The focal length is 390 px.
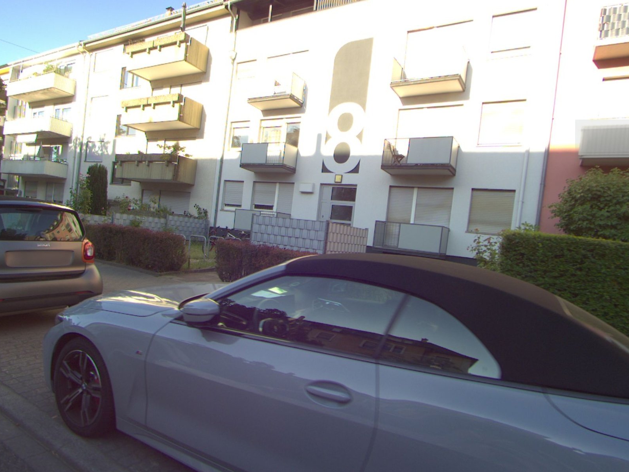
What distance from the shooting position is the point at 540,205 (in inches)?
473

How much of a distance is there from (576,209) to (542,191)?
3.13 m

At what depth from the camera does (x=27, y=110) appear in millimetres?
28968

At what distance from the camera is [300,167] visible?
653 inches

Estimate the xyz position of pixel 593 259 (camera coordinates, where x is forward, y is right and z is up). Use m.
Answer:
(5.02, 3.50, -0.28)

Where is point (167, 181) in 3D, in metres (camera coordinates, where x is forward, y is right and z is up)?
(19.95, -7.67, 2.69)

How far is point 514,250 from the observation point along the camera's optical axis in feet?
17.9

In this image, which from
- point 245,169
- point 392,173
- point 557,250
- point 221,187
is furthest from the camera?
point 221,187

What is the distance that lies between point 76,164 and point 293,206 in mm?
17489

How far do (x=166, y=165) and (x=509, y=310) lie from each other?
19.0 m

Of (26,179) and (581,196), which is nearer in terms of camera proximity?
(581,196)

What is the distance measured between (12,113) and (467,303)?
39.0m

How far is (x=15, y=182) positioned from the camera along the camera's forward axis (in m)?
29.6

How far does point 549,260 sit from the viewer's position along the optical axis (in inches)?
208

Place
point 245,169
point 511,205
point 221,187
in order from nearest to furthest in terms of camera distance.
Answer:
point 511,205 < point 245,169 < point 221,187

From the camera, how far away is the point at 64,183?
84.9 feet

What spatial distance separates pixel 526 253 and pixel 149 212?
1756 centimetres

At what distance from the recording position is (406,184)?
1423 cm

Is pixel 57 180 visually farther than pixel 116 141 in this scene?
Yes

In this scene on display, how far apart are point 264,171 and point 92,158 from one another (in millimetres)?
14273

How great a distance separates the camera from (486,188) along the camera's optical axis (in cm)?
1289

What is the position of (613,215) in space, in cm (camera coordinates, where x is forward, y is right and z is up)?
(898, 667, 43)

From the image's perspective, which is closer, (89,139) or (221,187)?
(221,187)
